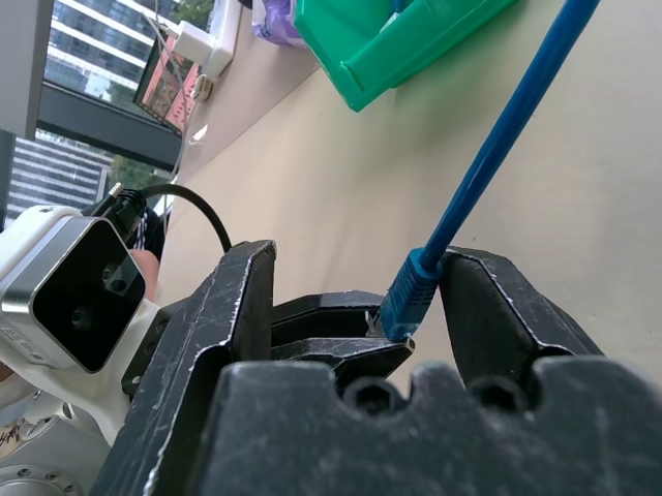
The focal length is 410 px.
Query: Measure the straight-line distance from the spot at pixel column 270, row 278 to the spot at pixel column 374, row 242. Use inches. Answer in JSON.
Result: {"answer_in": 6.1}
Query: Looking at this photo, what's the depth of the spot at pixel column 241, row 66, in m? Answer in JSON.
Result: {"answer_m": 0.554}
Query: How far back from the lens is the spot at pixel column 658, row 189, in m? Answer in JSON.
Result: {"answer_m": 0.137}
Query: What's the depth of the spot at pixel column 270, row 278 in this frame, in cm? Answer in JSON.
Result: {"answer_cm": 10.9}
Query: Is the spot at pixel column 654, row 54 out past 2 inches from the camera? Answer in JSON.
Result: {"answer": true}
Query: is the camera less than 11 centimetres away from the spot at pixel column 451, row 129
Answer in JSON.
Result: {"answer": false}
